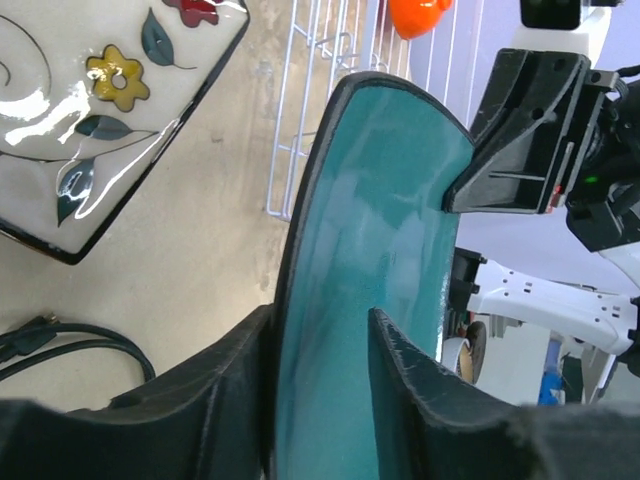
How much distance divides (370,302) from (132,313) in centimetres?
21.4

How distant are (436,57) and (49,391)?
694mm

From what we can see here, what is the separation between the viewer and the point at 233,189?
38.8 centimetres

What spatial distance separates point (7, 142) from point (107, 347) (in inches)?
5.80

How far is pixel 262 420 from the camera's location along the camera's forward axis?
0.378 feet

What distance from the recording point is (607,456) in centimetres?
3.0

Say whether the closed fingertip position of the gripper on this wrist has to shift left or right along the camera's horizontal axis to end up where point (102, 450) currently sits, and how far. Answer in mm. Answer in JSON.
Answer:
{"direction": "left", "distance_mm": 24}

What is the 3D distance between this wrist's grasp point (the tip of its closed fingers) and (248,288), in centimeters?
28.4

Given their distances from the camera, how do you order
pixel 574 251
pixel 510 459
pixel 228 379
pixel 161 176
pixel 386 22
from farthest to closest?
1. pixel 574 251
2. pixel 386 22
3. pixel 161 176
4. pixel 228 379
5. pixel 510 459

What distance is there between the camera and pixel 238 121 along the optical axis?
0.383 meters

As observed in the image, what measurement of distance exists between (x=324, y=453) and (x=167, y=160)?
25.1cm

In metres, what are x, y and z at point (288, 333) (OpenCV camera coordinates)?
(-0.009, 0.027, 0.125)

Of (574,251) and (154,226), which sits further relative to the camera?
(574,251)

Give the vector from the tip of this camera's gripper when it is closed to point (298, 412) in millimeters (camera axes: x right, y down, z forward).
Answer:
(-7, 28, -16)

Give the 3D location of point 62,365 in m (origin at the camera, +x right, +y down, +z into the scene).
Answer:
(-0.162, 0.079, 0.279)

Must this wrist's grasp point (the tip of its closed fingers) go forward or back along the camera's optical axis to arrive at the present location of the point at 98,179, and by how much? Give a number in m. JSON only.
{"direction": "forward", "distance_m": 0.090}

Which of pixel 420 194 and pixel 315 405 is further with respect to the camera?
pixel 420 194

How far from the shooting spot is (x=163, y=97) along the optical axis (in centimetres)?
26.3

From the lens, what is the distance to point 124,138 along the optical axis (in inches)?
9.74

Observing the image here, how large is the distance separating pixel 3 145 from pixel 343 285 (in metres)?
0.173

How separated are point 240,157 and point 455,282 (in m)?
0.332

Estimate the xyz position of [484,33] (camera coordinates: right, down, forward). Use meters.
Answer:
(0.256, -0.321, 0.655)

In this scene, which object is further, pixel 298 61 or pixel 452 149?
pixel 298 61

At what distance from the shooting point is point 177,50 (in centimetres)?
27.1

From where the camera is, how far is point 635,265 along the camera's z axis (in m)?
0.389

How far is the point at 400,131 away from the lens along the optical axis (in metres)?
0.172

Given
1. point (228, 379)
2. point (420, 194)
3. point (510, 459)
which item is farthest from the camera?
point (420, 194)
